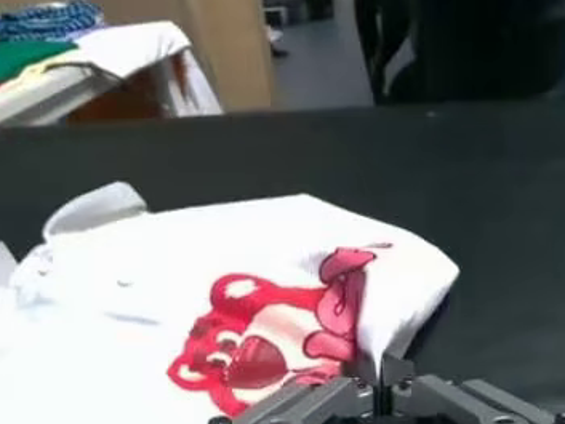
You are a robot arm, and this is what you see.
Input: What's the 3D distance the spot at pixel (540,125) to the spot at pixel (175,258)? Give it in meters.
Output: Around 0.321 meters.
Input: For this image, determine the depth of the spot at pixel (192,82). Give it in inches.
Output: Around 54.5 inches.
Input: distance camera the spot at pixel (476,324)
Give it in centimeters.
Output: Around 25.8 centimeters.
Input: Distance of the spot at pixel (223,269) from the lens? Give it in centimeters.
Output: Around 27.3 centimeters.
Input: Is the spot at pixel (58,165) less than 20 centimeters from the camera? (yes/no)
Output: No.
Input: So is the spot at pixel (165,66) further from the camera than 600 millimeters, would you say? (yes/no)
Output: Yes.
